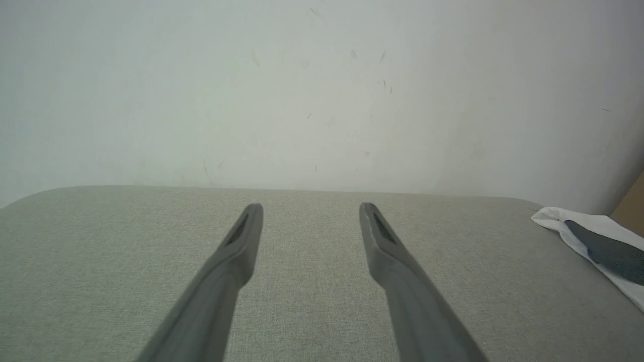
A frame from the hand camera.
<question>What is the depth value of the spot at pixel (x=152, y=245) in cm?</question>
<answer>29.4 centimeters</answer>
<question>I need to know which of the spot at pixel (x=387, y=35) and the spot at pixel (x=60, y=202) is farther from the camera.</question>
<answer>the spot at pixel (x=387, y=35)</answer>
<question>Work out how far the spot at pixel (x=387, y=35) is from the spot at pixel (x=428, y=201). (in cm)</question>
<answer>35.5 centimeters</answer>
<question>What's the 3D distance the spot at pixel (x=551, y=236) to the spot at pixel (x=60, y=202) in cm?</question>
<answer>81.7 centimeters</answer>
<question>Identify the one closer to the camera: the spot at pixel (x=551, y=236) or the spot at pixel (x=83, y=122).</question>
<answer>the spot at pixel (x=551, y=236)</answer>
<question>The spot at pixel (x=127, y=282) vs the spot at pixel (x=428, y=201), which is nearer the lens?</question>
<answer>the spot at pixel (x=127, y=282)</answer>
